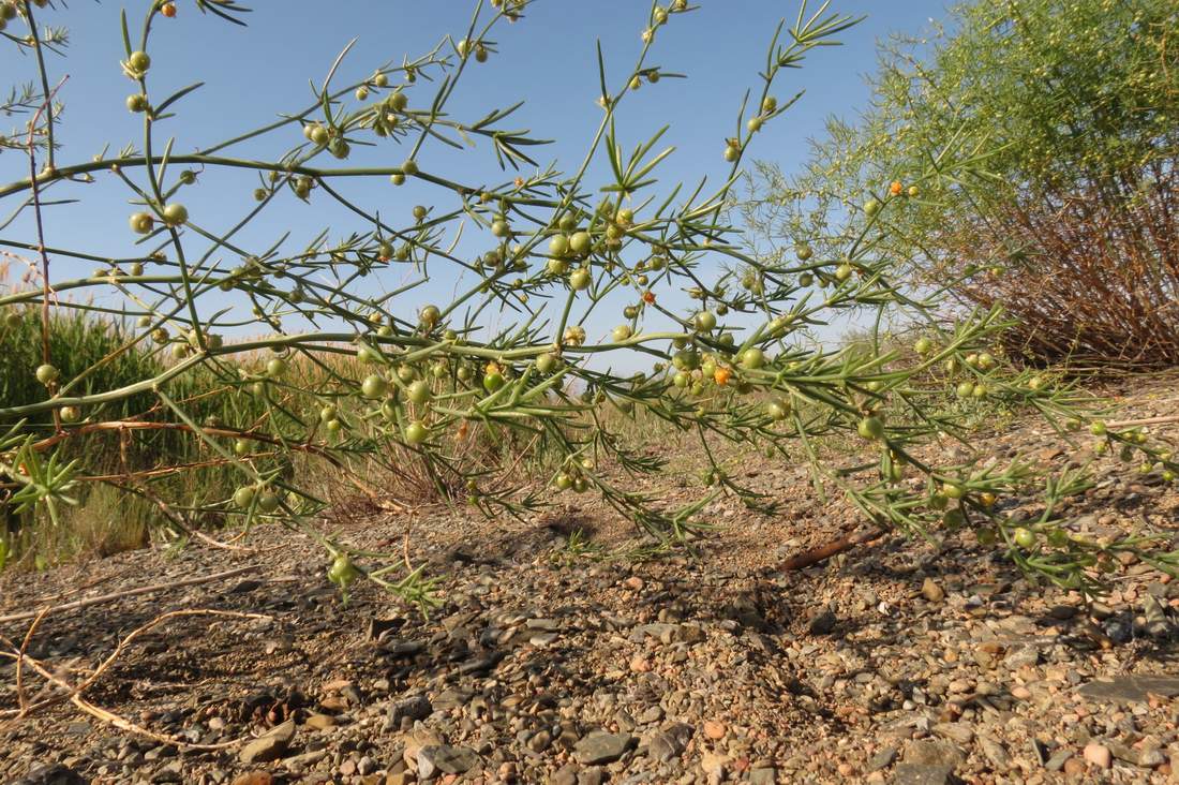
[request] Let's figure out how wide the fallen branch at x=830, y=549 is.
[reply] Approximately 1.0 cm.
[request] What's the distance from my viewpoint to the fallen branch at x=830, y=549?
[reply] Approximately 63.0 cm.
